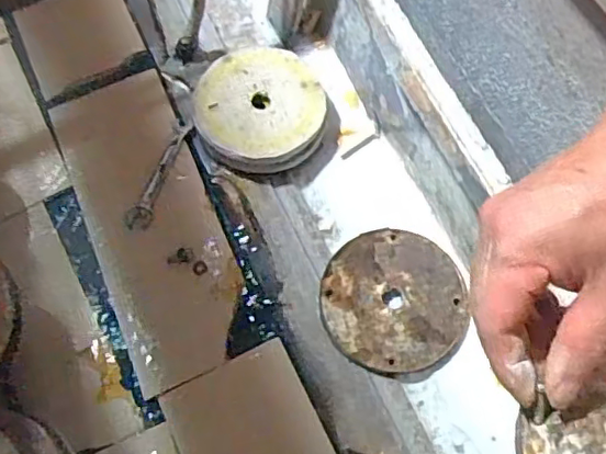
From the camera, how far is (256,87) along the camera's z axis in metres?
0.59

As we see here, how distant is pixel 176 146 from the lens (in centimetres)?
60.8

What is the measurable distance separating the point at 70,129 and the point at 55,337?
209mm

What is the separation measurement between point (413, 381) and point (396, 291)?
76 millimetres

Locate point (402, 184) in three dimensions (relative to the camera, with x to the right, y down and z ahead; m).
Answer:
(0.092, -0.039, 0.597)

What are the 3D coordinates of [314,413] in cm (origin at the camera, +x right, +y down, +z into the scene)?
(0.9, 15.0, 51.5)

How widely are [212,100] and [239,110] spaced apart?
2.7 cm

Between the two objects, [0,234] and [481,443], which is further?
[0,234]

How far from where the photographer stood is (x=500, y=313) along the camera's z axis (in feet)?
0.91

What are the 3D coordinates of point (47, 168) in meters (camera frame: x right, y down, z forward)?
(-0.243, -0.056, 0.613)

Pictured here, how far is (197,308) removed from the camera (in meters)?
0.55

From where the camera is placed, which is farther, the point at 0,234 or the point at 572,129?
the point at 0,234

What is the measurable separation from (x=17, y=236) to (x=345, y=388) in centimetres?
32.5

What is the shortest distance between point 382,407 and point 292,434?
7.6 centimetres

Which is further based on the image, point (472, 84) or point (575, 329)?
point (472, 84)

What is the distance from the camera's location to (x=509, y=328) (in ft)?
0.91

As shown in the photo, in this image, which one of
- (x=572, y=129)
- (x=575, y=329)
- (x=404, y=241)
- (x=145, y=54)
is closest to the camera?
(x=575, y=329)

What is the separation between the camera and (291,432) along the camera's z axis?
510mm

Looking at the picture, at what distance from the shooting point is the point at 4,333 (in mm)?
455

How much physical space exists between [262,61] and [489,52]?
0.680 feet

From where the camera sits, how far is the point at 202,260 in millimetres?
566

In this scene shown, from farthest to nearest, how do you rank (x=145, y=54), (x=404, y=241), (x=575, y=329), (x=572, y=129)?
(x=145, y=54) → (x=404, y=241) → (x=572, y=129) → (x=575, y=329)

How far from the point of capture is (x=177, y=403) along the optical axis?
1.711 feet
